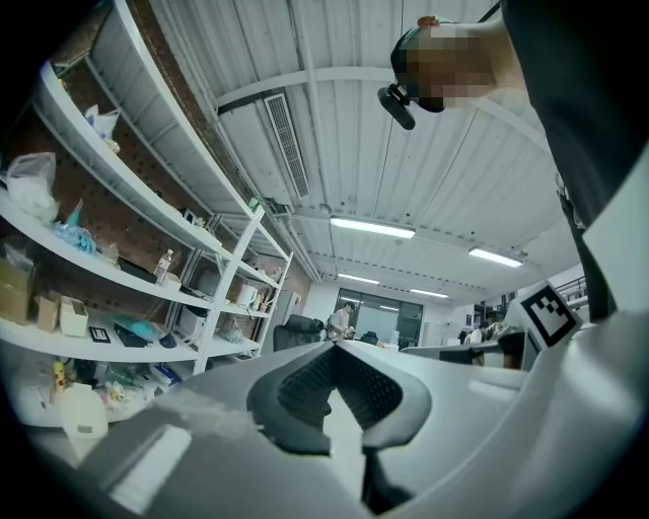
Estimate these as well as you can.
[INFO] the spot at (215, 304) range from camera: 3 ft
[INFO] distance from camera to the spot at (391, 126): 4 ft
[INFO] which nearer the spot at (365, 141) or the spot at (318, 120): The spot at (318, 120)
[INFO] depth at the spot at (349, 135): 4 ft
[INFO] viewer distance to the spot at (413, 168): 5 ft
